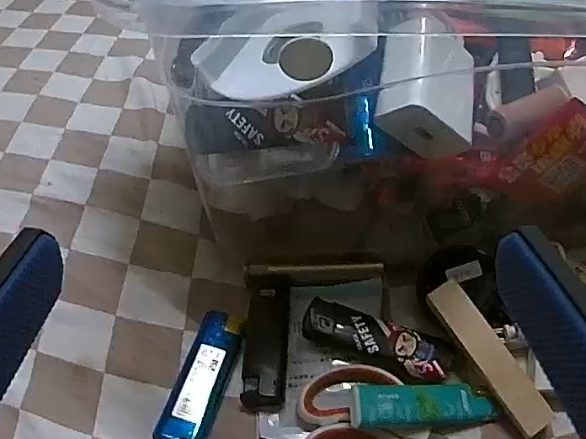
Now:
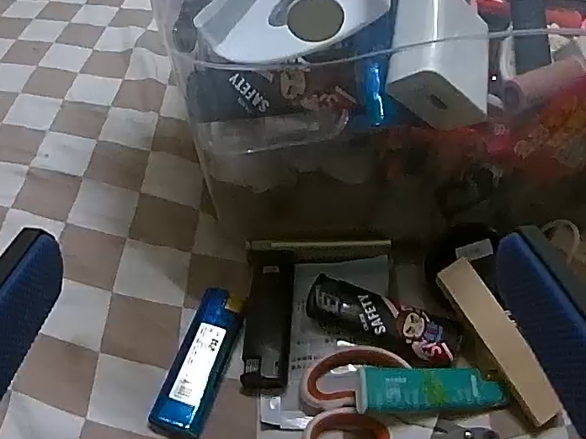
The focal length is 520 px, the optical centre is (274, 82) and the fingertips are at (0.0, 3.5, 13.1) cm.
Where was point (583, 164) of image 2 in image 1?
[569, 187]
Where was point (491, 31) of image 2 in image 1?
[476, 65]
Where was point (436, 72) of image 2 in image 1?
[422, 106]
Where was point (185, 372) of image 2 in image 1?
[187, 391]
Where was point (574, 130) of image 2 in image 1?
[558, 157]
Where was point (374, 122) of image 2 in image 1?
[364, 153]
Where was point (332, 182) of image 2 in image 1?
[326, 209]
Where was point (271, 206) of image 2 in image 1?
[268, 232]
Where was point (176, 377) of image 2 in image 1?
[178, 395]
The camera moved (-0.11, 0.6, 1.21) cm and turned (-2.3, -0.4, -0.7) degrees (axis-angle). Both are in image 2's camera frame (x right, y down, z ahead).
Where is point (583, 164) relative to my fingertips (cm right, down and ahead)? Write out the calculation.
In image 1: (569, 187)
Lens distortion: too large to triangulate
Depth ≈ 23.7 cm
Right of the camera ≈ 16.3 cm
Down from the camera ≈ 4.3 cm
From the fingertips = (right, down, depth) − fingertips = (16.3, 4.3, 23.7) − (0.0, 3.5, 13.1) = (16.3, 0.8, 10.6) cm
Between the fingers? no
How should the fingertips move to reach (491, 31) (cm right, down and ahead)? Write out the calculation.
In image 1: (476, 65)
Lens distortion: too large to triangulate
Depth ≈ 19.1 cm
Right of the camera ≈ 8.5 cm
Down from the camera ≈ -2.0 cm
From the fingertips = (right, down, depth) − fingertips = (8.5, -2.0, 19.1) − (0.0, 3.5, 13.1) = (8.5, -5.5, 6.0) cm
Between the fingers? no
